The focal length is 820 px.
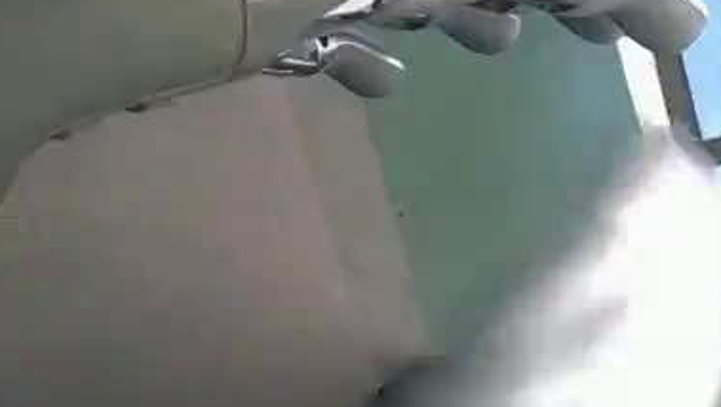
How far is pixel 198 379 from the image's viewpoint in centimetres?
28.2

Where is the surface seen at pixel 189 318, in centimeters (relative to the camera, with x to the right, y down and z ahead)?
(-5.6, 3.9, 28.5)

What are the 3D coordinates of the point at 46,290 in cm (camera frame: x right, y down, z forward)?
(-8.8, 2.5, 25.2)

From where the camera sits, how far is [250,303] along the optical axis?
30.5 centimetres

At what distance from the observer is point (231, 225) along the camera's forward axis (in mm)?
306

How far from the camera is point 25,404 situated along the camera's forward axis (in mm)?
240

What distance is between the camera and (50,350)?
0.815 ft

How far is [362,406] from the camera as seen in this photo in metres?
0.337

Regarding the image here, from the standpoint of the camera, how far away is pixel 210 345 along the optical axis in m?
0.289

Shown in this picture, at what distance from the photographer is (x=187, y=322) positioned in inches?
11.17

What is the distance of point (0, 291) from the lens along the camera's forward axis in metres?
0.242

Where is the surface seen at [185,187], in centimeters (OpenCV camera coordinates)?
(-5.8, -0.5, 29.6)
